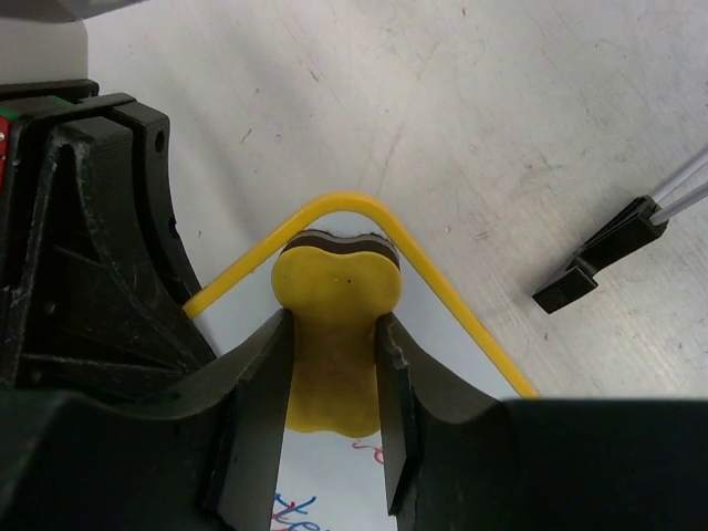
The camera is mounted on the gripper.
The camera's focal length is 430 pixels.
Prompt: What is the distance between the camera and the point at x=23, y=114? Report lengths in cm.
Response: Roughly 10.2 cm

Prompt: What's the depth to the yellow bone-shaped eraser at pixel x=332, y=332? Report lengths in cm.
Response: Roughly 14.0 cm

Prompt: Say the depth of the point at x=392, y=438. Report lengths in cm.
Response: Roughly 8.6 cm

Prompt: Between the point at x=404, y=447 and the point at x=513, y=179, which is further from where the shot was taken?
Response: The point at x=513, y=179

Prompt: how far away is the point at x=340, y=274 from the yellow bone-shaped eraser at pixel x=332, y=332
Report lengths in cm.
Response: Roughly 2.0 cm

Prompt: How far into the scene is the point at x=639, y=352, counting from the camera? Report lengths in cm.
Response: Roughly 22.7 cm

